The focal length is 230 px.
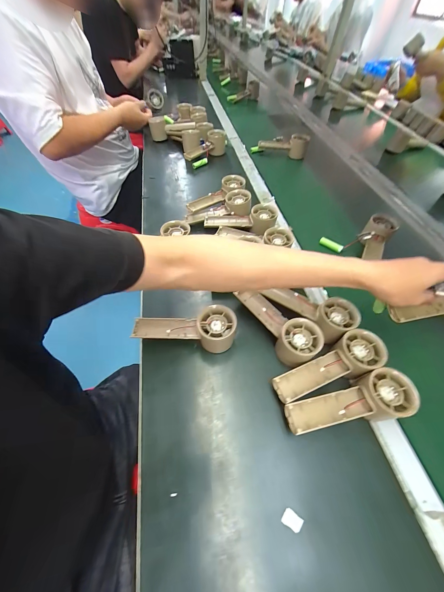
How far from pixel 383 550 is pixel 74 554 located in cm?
38.1

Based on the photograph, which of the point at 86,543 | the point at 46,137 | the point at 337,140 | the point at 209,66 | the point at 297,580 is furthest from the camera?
the point at 209,66

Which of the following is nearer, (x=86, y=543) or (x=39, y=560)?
(x=39, y=560)

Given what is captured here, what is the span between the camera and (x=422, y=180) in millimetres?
937

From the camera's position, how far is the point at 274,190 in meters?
0.74

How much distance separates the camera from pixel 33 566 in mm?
282

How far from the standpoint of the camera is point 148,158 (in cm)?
76.8

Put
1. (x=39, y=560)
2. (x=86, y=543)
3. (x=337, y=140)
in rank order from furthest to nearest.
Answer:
1. (x=337, y=140)
2. (x=86, y=543)
3. (x=39, y=560)

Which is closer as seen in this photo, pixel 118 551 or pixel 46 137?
pixel 118 551

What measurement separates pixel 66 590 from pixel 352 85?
6.979 ft

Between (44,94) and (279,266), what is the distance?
79.6 centimetres

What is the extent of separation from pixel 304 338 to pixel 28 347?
13.21 inches

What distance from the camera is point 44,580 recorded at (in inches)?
11.01

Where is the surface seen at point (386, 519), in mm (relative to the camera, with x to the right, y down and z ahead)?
(185, 253, 258)

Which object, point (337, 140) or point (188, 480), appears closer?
point (188, 480)

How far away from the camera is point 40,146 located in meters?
0.65

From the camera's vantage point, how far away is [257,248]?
0.919 feet

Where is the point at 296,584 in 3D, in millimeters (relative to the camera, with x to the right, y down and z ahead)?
(75, 288, 228)

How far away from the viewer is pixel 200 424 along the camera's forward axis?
0.30 metres

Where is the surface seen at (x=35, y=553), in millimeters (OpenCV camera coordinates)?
(-236, 326, 289)

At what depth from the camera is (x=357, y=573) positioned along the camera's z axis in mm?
235

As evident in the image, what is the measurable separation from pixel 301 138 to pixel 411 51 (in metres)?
0.81

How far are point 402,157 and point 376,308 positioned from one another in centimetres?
87.7
